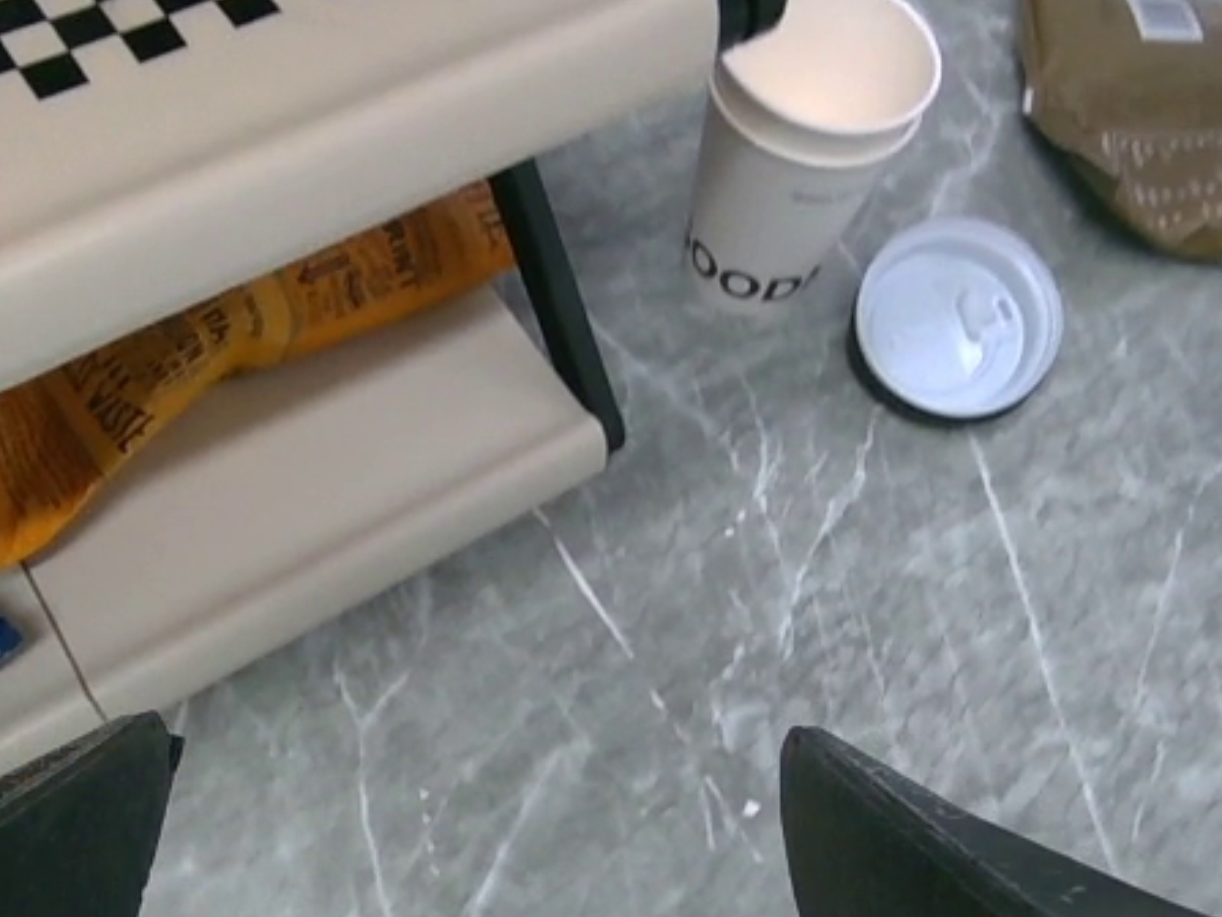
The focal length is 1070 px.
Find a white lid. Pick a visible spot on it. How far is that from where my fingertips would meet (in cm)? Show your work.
Where the fingertips would meet: pixel (469, 748), depth ≈ 14.9 cm
White lid: pixel (961, 301), depth ≈ 49.2 cm
Forward = object depth − fingertip depth = 49.2 − 14.9 = 34.3 cm
Right of the fingertips ≈ 21.4 cm
Down from the fingertips ≈ -16.6 cm
Total distance = √(forward² + right² + down²) = √(34.3² + 21.4² + (-16.6)²) = 43.7 cm
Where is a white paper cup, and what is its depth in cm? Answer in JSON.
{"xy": [816, 102], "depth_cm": 40.9}
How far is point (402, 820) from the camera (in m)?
0.411
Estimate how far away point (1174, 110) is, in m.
0.550
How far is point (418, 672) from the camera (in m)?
0.434
